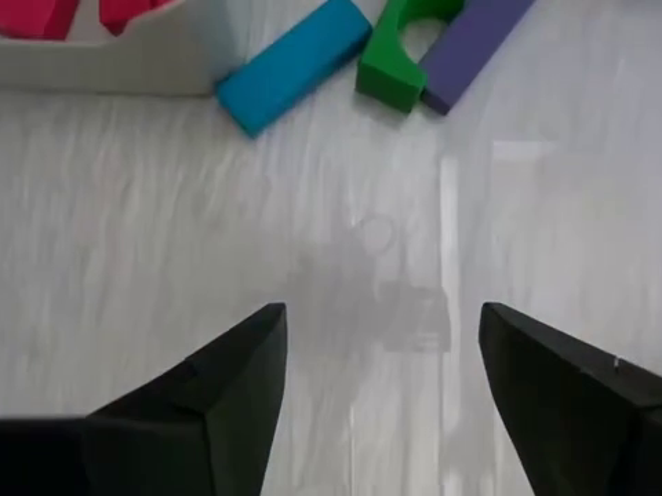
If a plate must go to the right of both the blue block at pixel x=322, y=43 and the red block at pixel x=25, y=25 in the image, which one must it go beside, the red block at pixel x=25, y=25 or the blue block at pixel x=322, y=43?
the blue block
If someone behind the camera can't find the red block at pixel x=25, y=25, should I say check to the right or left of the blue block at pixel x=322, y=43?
left
